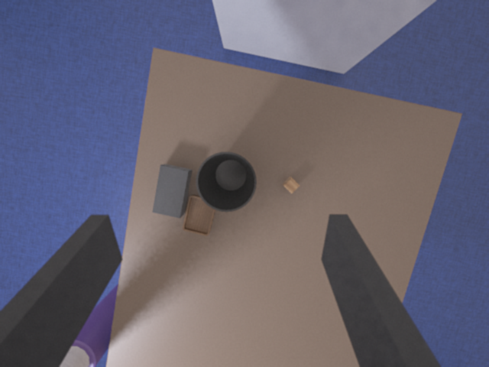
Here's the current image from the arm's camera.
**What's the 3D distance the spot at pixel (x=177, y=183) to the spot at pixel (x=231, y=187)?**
Roughly 10.1 cm.

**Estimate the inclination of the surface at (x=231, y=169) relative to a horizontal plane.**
Roughly 0°.

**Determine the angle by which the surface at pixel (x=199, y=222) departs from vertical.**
Roughly 90°.

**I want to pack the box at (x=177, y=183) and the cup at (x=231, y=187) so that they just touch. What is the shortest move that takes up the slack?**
Roughly 3.9 cm.

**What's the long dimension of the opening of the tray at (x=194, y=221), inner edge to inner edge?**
Roughly 6.5 cm.

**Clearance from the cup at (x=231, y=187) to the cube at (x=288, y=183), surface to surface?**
Roughly 6.4 cm.

